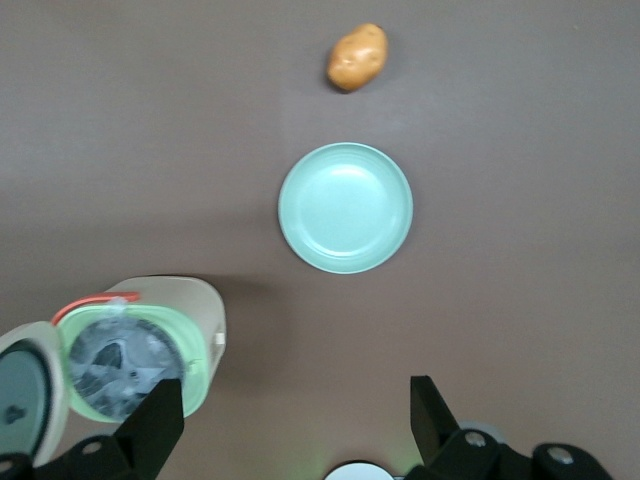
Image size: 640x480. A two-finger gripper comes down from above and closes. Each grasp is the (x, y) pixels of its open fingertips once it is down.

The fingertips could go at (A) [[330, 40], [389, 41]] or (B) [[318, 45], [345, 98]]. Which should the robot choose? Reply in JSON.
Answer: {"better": "A", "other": "slips"}

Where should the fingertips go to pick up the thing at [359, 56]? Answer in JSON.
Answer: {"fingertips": [[339, 34], [375, 86]]}

